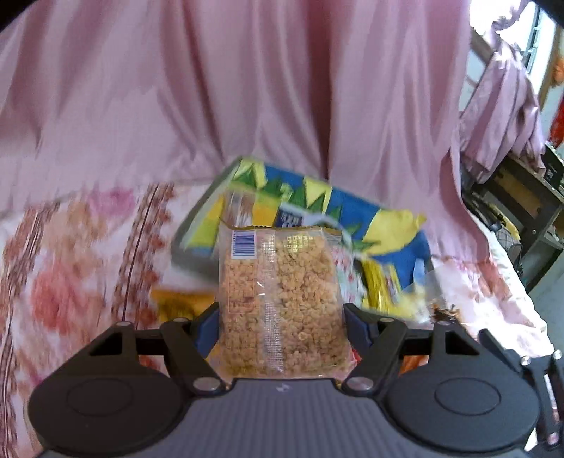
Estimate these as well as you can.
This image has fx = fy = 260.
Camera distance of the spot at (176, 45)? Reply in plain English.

It's roughly 31.4cm from the lens.

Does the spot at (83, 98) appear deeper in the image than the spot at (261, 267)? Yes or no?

Yes

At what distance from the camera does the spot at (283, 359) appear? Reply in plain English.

Maybe 12.3cm.

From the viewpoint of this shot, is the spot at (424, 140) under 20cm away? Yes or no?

No

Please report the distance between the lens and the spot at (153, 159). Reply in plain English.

Around 39.0cm.

